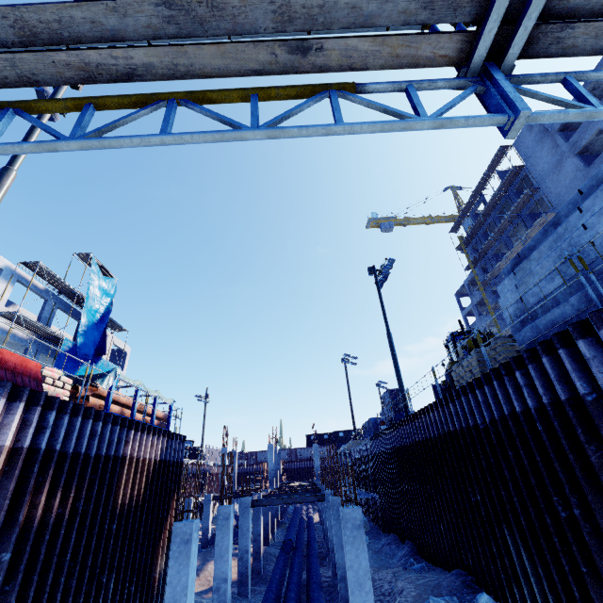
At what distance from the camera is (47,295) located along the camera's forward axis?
927 inches

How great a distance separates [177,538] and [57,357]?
64.2 ft

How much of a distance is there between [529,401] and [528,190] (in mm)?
37422

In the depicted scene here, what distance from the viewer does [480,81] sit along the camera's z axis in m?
1.91

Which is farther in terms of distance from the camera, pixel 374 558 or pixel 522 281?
pixel 374 558

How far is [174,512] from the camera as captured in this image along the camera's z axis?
47.2 feet

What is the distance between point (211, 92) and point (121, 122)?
57cm

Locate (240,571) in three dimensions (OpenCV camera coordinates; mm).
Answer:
(-3231, 14353, 16031)

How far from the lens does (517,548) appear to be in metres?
8.05

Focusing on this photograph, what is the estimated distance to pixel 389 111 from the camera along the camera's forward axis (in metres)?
1.79

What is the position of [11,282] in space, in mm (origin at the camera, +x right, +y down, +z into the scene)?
(-19924, -1328, 20734)

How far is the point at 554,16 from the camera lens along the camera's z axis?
69.1 inches

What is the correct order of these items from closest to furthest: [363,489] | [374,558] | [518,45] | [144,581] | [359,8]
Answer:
1. [359,8]
2. [518,45]
3. [144,581]
4. [374,558]
5. [363,489]

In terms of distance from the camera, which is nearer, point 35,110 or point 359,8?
point 359,8

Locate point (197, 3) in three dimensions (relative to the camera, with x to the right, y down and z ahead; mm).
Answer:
(-549, -1571, 1589)

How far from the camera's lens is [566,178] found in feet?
104

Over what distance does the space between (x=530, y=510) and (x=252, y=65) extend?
34.1 ft

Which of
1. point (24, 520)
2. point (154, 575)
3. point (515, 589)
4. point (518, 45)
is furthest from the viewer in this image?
point (154, 575)

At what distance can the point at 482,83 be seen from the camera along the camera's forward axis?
6.23 feet

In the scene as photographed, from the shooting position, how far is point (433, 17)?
170 centimetres

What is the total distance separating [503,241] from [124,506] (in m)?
48.6

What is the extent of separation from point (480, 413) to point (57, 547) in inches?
474

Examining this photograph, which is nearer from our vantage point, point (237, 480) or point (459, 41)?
point (459, 41)
